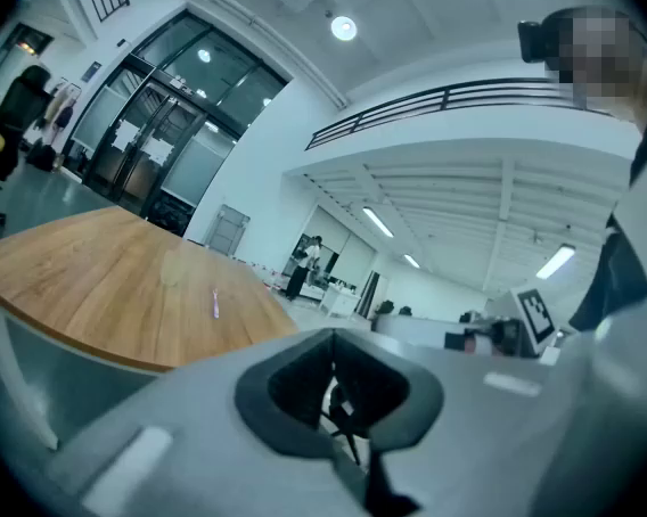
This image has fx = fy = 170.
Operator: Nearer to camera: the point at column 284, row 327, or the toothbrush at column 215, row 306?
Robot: the toothbrush at column 215, row 306
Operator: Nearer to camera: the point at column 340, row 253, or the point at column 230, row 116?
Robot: the point at column 230, row 116
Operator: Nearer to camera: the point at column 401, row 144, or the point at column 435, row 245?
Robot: the point at column 401, row 144
